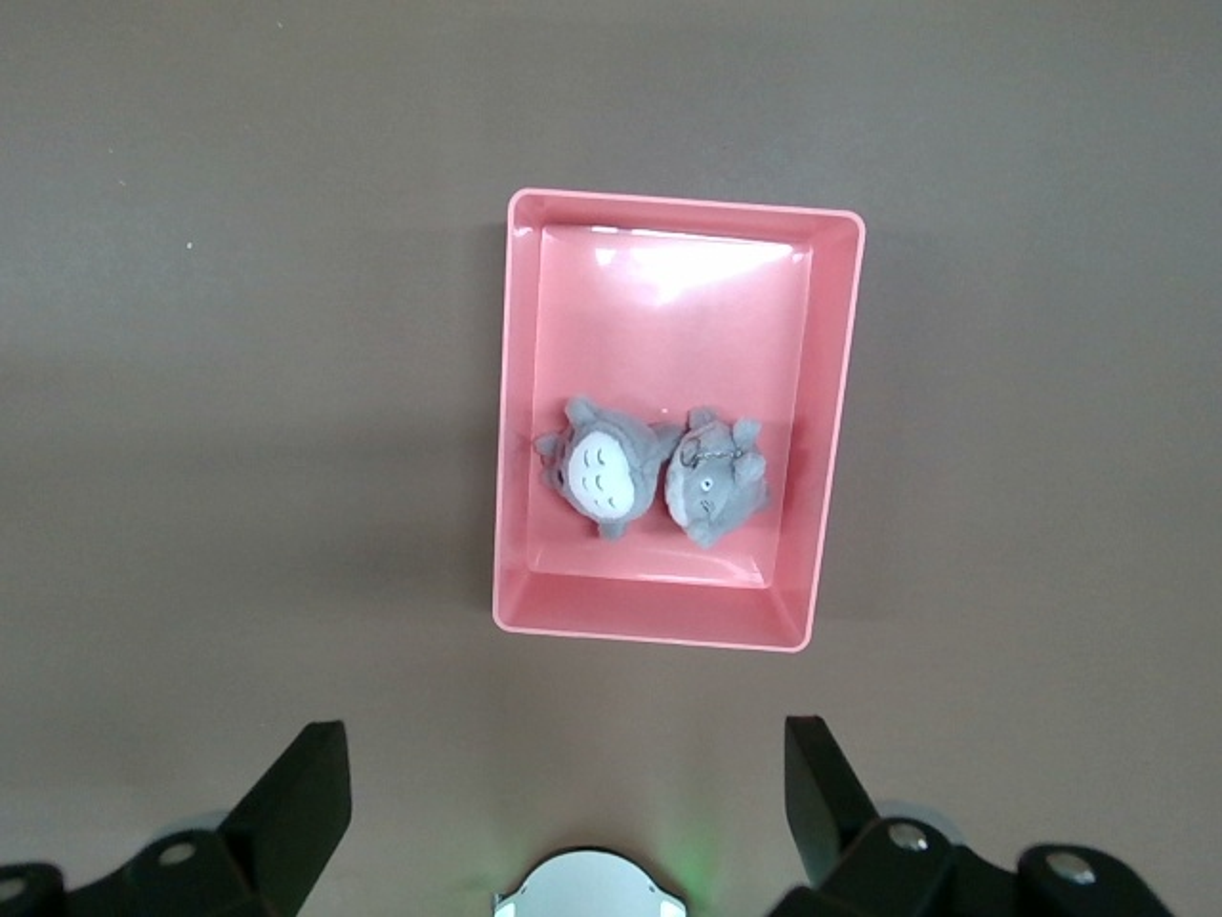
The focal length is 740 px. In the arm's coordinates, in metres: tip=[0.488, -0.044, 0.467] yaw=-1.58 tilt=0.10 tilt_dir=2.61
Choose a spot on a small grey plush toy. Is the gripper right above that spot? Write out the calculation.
Small grey plush toy: pixel (604, 463)
Spot straight below the gripper: (622, 431)
Gap right in the image ≈ -0.014 m
Gap up in the image ≈ -0.023 m
Image right, in the arm's axes = (cos(yaw), sin(yaw)) = (cos(-1.58), sin(-1.58)) = (-0.009, -1.000)
Image up, in the arm's axes = (-sin(yaw), cos(yaw)) = (1.000, -0.009)
Move = gap right × image right + gap up × image up = -0.014 × (-0.009, -1.000) + (-0.023) × (1.000, -0.009) = (-0.023, 0.014) m
Goal = tip + move = (0.488, -0.044) + (-0.023, 0.014) = (0.465, -0.030) m
Length of the move = √((-0.023)² + 0.014²) = 0.027 m
Lined up (within 0.02 m)? 0.027 ≥ 0.02, so no
